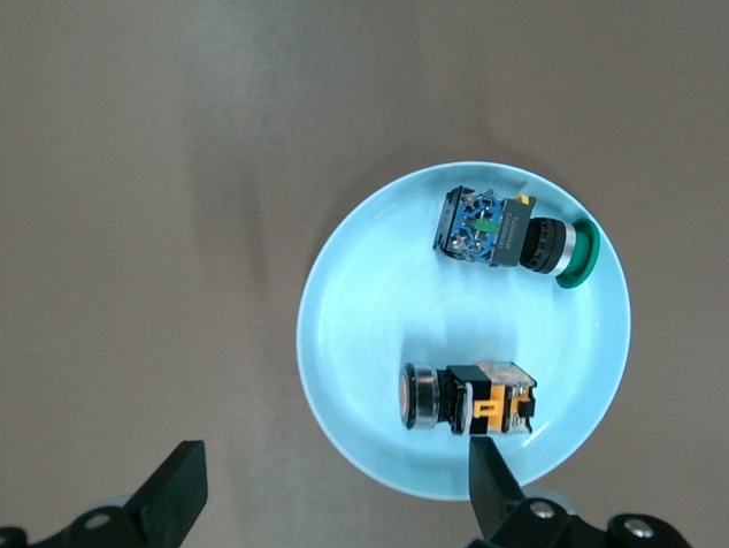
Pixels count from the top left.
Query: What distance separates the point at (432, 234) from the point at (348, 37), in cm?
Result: Roughly 11.2cm.
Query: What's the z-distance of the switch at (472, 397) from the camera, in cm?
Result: Roughly 21.9cm.
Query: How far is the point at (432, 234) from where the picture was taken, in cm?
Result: Roughly 24.6cm.
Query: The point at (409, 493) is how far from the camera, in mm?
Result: Roughly 245mm.
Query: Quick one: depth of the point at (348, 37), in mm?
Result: Roughly 233mm.
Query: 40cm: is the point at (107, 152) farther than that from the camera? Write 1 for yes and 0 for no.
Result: 0
